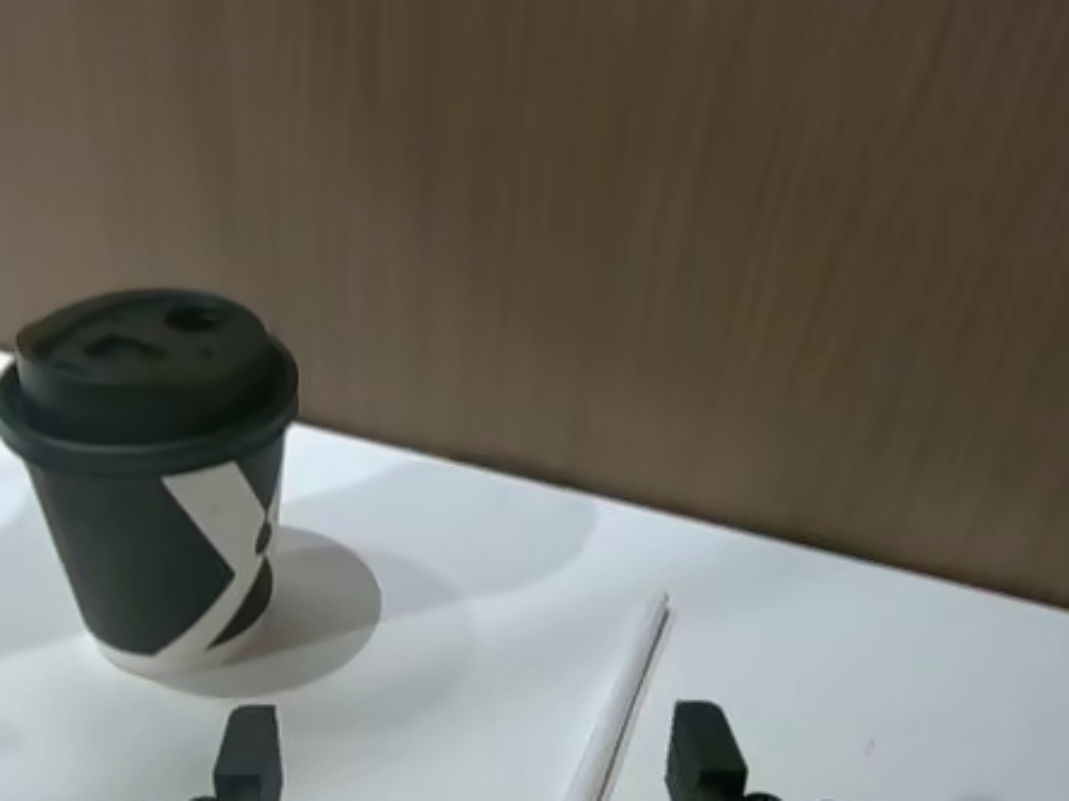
Q1. How wide is the cup seen at x=148, y=405, so I know how far to open the claw?
A1. Around 7.9cm.

Q2. How far does the cup seen at x=148, y=405 lie from the point of view of this shot?
A2. Around 25.4cm.

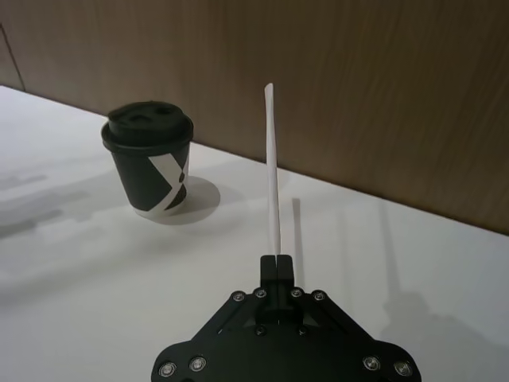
Q3. How far does the cup seen at x=147, y=135 lie from the point of view of this shot?
A3. Around 28.4cm.

